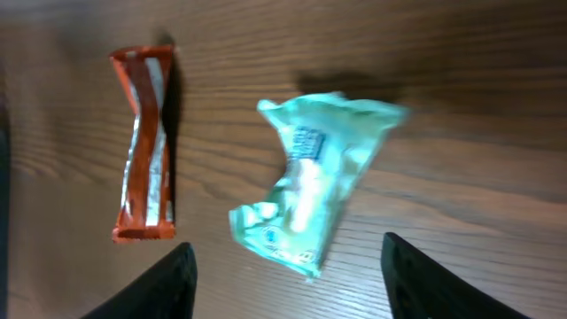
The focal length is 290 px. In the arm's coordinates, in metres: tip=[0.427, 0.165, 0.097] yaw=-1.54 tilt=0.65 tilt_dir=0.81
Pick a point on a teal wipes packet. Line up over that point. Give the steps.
Teal wipes packet: at (333, 128)
Where the gripper would land: (357, 214)
Error right in the picture ≈ -0.002 m
Error up in the picture ≈ 0.052 m
Picture right, in the arm's axes = (cos(yaw), sin(yaw)) = (cos(-1.54), sin(-1.54)) = (0.031, -1.000)
Picture up, in the arm's axes = (-sin(yaw), cos(yaw)) = (1.000, 0.031)
Move = error right × picture right + error up × picture up = -0.002 × (0.031, -1.000) + 0.052 × (1.000, 0.031) = (0.052, 0.004) m
New position = tip + move = (0.427, 0.165) + (0.052, 0.004) = (0.479, 0.169) m
Length of the move = √(0.052² + 0.004²) = 0.052 m
Lined up before moving (within 0.02 m)? 0.052 ≥ 0.02, so no
